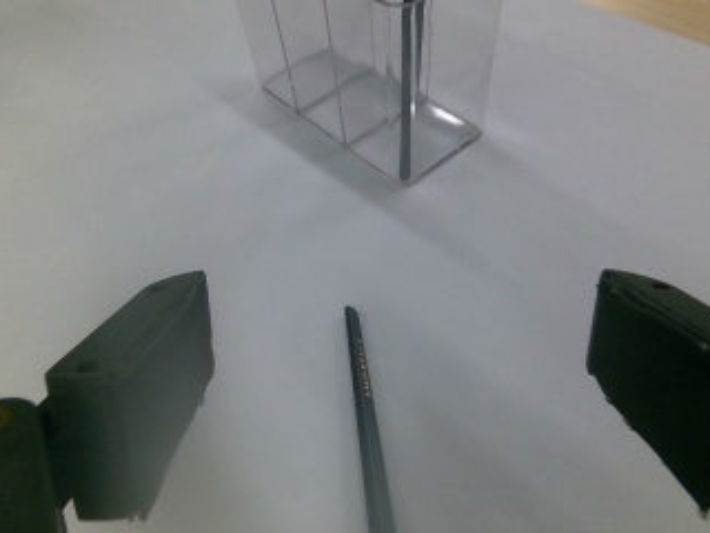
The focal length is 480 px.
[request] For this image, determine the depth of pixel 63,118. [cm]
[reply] around 29 cm
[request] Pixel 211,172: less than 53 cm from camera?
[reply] yes
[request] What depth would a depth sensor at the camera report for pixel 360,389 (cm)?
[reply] around 17 cm
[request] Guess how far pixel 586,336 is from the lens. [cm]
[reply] around 17 cm
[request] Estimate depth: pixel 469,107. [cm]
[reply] around 22 cm
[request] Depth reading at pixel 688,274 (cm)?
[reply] around 19 cm
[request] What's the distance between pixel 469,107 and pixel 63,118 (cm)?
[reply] around 24 cm
